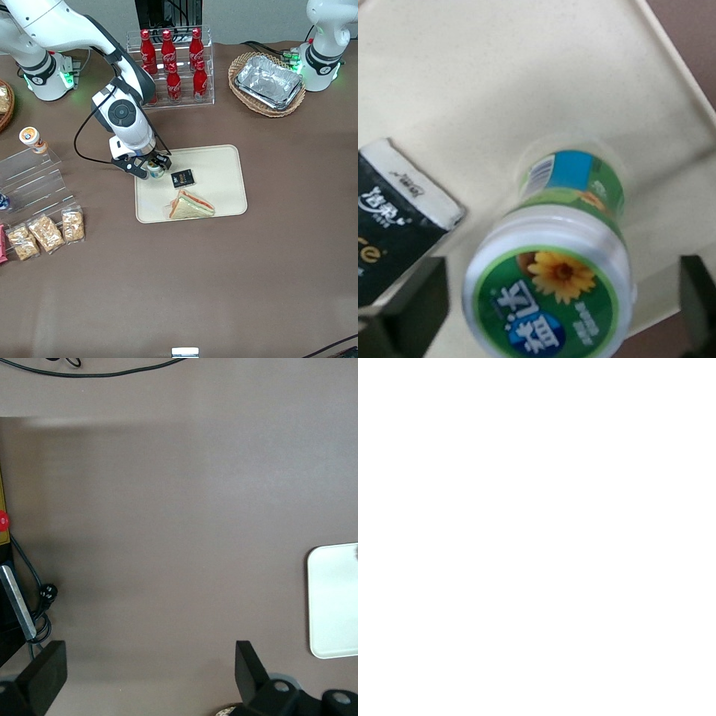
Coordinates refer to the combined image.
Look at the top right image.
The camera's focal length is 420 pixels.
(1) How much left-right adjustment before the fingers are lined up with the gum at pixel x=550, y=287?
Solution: 0.003 meters to the left
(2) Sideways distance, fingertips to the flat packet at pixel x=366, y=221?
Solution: 0.093 meters to the left
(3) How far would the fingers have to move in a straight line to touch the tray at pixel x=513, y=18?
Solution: around 0.107 meters
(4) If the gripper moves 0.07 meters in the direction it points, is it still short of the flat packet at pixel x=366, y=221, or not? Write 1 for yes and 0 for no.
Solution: 0
